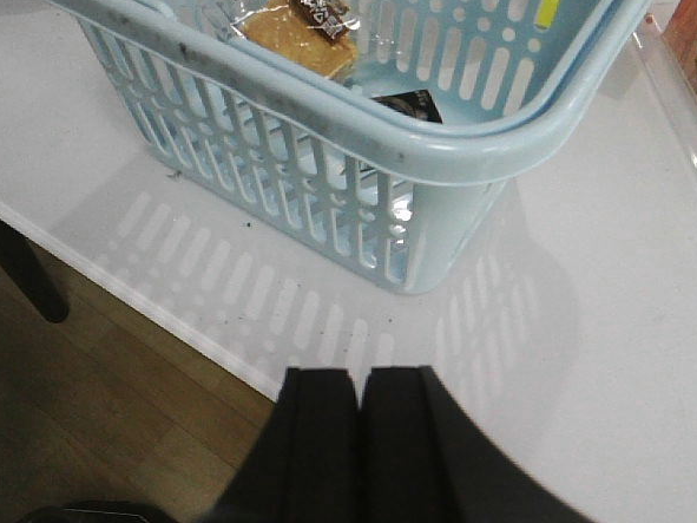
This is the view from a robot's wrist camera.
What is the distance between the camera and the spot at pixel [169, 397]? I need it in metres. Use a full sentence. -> Relative to the camera, the spot at pixel [169, 397] sits at a depth of 1.140 m.
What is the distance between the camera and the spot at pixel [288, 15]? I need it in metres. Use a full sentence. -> Relative to the camera, the spot at pixel [288, 15] sits at a depth of 0.434 m.
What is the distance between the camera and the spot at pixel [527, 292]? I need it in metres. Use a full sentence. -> Relative to the camera, the spot at pixel [527, 292] sits at a depth of 0.398 m.
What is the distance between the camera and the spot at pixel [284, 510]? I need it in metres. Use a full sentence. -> Relative to the camera, the spot at pixel [284, 510] sits at a depth of 0.074 m.
